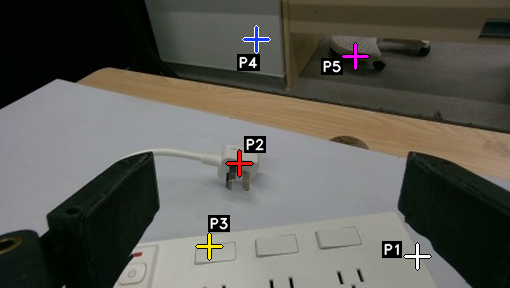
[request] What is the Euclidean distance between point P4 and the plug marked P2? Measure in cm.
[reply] 134 centimetres
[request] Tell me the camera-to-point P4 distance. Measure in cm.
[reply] 144 centimetres
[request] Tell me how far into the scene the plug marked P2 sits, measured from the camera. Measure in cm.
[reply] 24 centimetres
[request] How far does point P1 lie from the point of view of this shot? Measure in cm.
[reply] 17 centimetres
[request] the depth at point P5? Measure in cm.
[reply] 166 centimetres
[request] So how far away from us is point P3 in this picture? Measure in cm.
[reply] 19 centimetres
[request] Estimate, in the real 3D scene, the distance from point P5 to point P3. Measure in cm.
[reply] 173 centimetres
